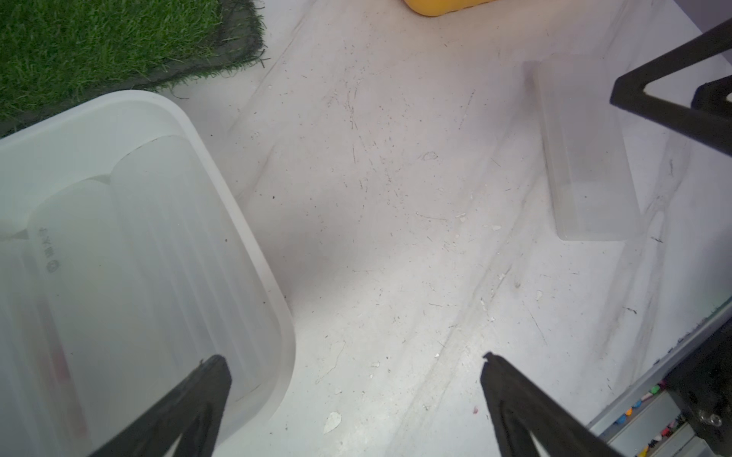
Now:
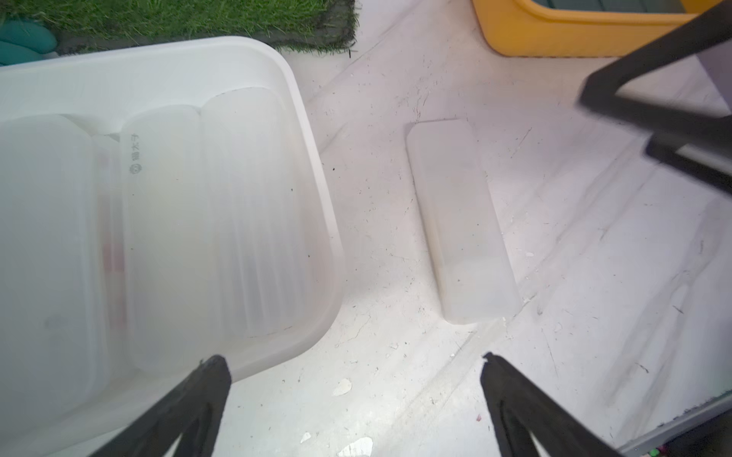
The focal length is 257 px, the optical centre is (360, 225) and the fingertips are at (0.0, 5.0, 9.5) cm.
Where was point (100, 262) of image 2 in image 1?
[38, 377]
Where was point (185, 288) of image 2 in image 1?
[140, 375]
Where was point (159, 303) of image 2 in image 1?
[115, 400]
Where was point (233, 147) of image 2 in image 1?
[155, 210]
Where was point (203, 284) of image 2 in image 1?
[158, 366]
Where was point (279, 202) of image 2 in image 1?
[217, 256]
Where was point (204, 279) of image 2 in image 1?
[157, 360]
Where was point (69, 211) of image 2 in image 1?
out of view
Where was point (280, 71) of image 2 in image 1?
[174, 118]
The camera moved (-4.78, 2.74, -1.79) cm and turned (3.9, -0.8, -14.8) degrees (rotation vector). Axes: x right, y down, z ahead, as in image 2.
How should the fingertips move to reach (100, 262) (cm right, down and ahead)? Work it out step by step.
Same point in image 1: (38, 377)
Lens distortion: small
Without the rotation = (38, 377) rotated by (-3.9, 0.8, 14.8) degrees = (7, 308)
Parallax in x = 7 - 100 = -93 px
Pixels from centre = 7 - 360 = -353 px
Depth = (focal length * move right - pixels from centre * move ahead) / parallax = (257 * (-4.78) - (-353) * (-1.79)) / (-93) = (-1228.46 - 631.87) / (-93) = -1860.33 / (-93) = 20.0 cm
Right of the camera ~ -20.3 cm
Down from the camera ~ 2.7 cm
Offset = (right, down, depth) - fingertips = (-20.3, 2.7, 20.0) - (0.0, 5.0, 9.5) = (-20.3, -2.3, 10.5) cm
Would closing now pinch that exact spot? no
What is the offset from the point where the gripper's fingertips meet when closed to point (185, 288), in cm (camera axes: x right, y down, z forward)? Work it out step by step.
Same point in image 1: (140, 375)
Lens distortion: small
Without the rotation = (140, 375) rotated by (-3.9, 0.8, 14.8) degrees = (105, 334)
Parallax in x = 105 - 185 = -80 px
Pixels from centre = 105 - 360 = -255 px
Depth = (focal length * move right - pixels from centre * move ahead) / parallax = (257 * (-4.78) - (-255) * (-1.79)) / (-80) = (-1228.46 - 456.45) / (-80) = -1684.91 / (-80) = 21.1 cm
Right of the camera ~ -14.3 cm
Down from the camera ~ 4.8 cm
Offset = (right, down, depth) - fingertips = (-14.3, 4.8, 21.1) - (0.0, 5.0, 9.5) = (-14.3, -0.2, 11.6) cm
Would closing now pinch that exact spot? no
